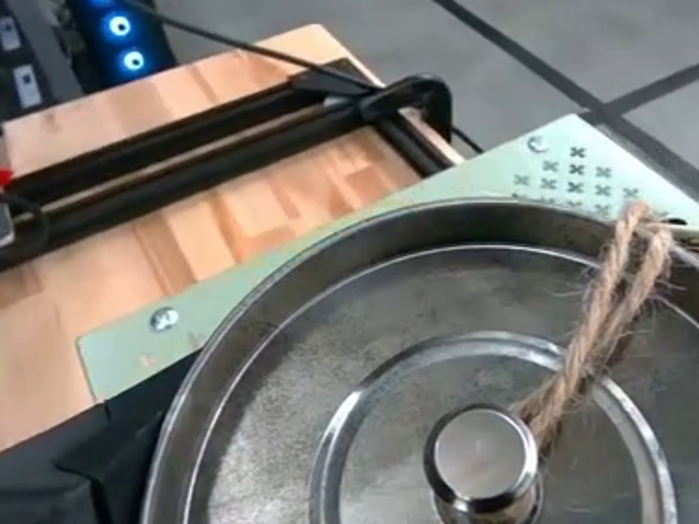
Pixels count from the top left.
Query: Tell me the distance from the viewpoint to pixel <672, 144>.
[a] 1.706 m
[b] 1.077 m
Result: a
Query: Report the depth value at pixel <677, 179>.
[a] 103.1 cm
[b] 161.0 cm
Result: b
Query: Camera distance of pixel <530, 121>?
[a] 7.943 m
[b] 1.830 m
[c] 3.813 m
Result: b
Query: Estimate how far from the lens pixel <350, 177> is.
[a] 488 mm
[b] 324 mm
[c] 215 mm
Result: a
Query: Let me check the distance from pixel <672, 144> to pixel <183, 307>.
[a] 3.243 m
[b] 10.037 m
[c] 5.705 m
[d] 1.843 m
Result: d
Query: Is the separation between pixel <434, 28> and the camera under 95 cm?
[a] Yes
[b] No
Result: b
